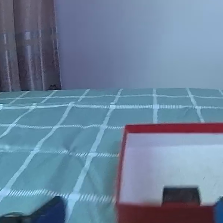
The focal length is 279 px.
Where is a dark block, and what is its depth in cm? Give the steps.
Pixel: (181, 195)
Edges: (162, 195), (200, 196)
Apparent size = √((200 - 162)² + (196 - 195)²) = 38 px
True size ≈ 3.3 cm
Depth = focal length × true size / apparent size = 279 × 3.3 / 38 = 24.2 cm
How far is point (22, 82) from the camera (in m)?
1.203
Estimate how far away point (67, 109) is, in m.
0.565
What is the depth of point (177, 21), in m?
1.130
